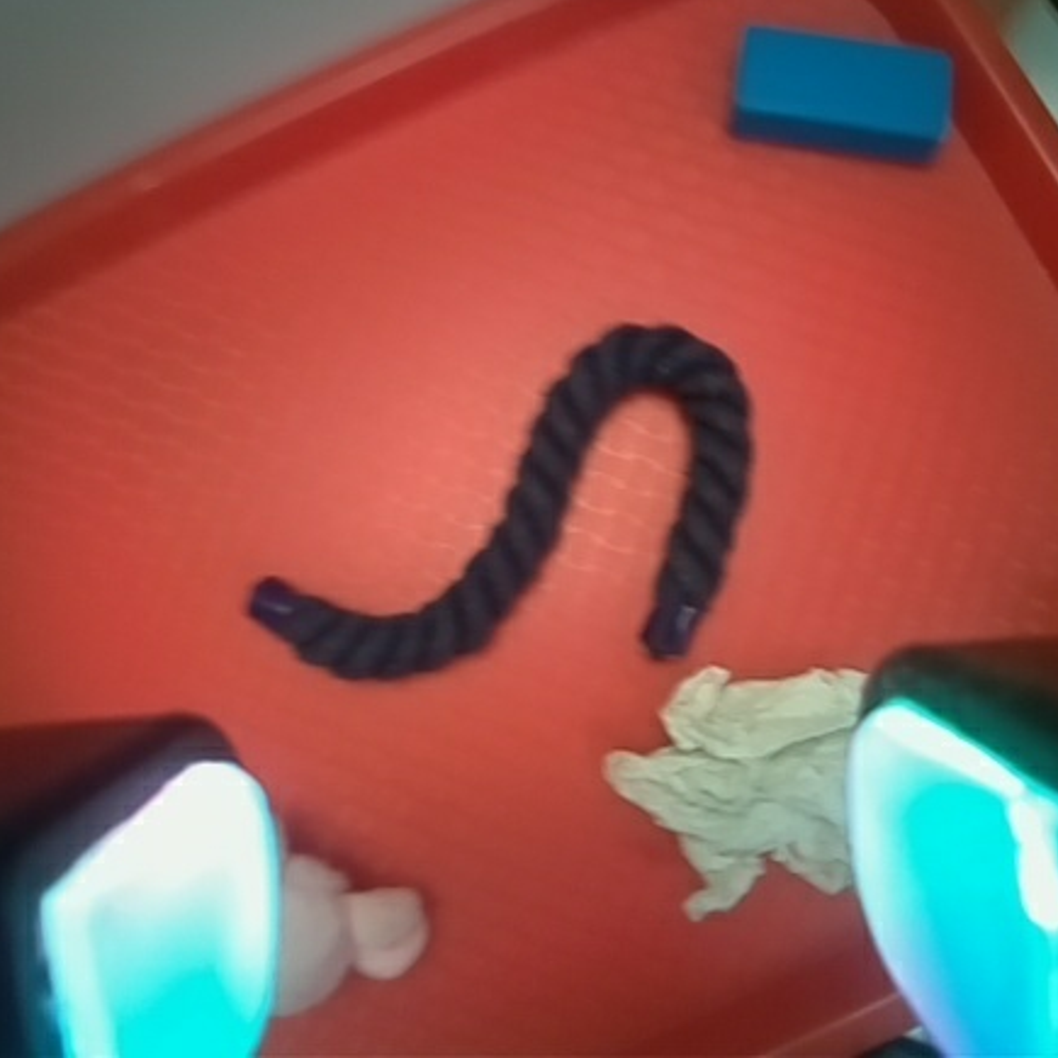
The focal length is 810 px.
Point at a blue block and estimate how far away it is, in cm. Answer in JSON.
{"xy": [818, 91], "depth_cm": 22.3}
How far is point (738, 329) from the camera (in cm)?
22.7
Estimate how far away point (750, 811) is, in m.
0.197
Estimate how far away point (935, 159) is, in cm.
23.1
